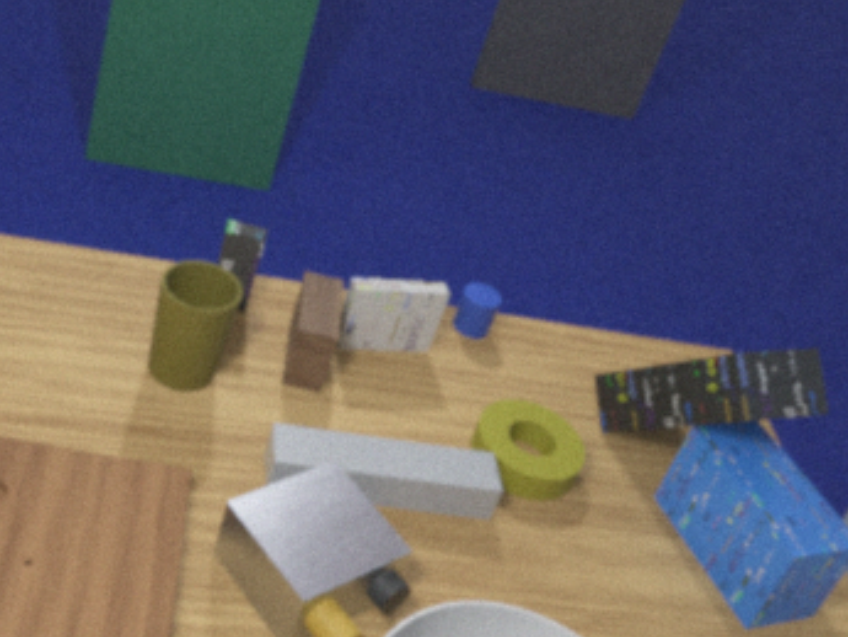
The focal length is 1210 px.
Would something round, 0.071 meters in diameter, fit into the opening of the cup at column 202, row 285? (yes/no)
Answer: No.
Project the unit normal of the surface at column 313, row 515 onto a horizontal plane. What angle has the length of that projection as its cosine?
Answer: 90°.
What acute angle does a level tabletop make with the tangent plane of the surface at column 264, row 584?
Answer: 90°.
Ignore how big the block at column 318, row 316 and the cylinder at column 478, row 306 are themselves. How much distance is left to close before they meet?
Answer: 0.102 meters.
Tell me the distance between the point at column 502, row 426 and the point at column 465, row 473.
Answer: 0.063 meters.
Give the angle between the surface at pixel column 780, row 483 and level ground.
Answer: 0°.
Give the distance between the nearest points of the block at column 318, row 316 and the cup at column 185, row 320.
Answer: 0.041 meters.
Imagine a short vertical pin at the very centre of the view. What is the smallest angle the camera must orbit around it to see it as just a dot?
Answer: 55°.
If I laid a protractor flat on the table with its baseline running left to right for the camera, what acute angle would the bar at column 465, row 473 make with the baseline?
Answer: 7°.
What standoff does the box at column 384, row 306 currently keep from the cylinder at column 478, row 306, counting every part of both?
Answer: 0.034 meters.
